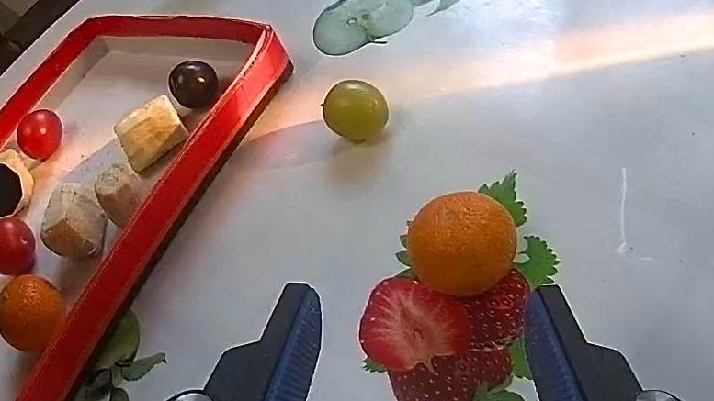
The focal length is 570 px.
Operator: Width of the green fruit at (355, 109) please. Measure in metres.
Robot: 0.029 metres
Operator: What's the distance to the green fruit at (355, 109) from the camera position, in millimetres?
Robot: 236 millimetres
